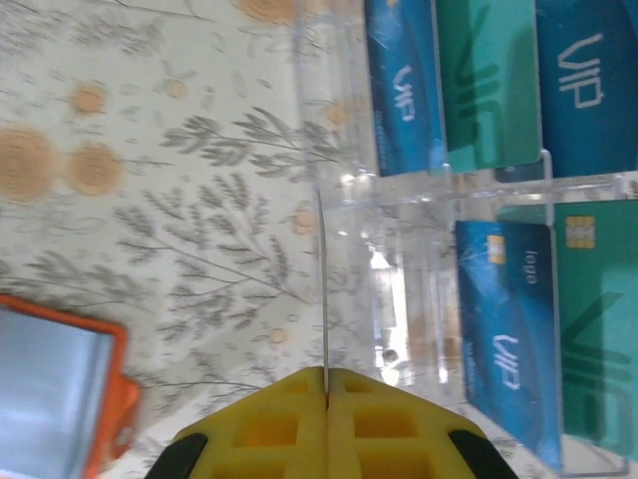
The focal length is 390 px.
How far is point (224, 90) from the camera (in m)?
0.211
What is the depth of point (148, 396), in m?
0.228
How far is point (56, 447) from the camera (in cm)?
22.0
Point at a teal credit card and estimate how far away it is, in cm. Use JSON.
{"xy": [596, 232], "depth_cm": 12.5}
